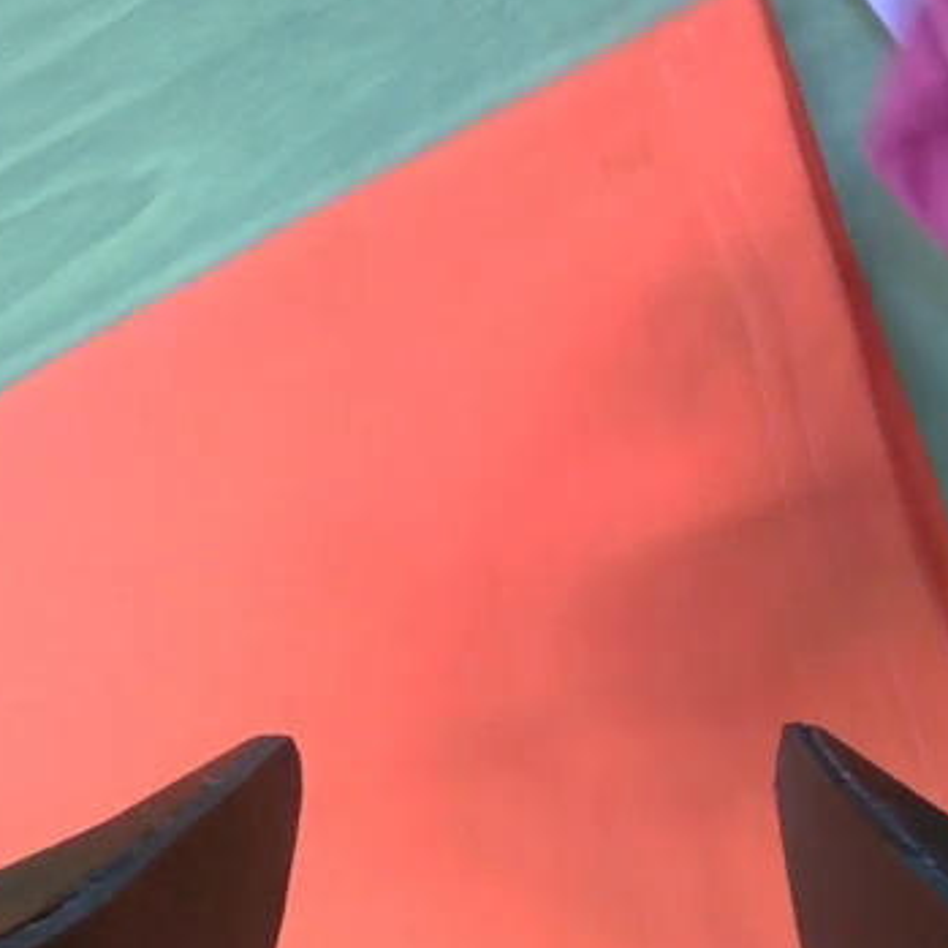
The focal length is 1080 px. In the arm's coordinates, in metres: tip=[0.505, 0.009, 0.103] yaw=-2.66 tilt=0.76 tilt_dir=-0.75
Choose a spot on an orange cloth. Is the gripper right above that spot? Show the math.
Orange cloth: pixel (509, 487)
Going straight down, the gripper lands at: (656, 652)
Gap right in the picture ~ -0.031 m
Gap up in the picture ~ 0.033 m
Picture right, in the arm's axes = (cos(yaw), sin(yaw)) = (cos(-2.66), sin(-2.66)) = (-0.886, -0.463)
Picture up, in the arm's axes = (-sin(yaw), cos(yaw)) = (0.463, -0.886)
Move = gap right * picture right + gap up * picture up = -0.031 * (-0.886, -0.463) + 0.033 * (0.463, -0.886) = (0.043, -0.015) m
New position = tip + move = (0.505, 0.009) + (0.043, -0.015) = (0.548, -0.006) m
Length of the move = sqrt(0.043**2 + (-0.015)**2) = 0.046 m
Lined up (within 0.02 m)? 0.046 >= 0.02, so no
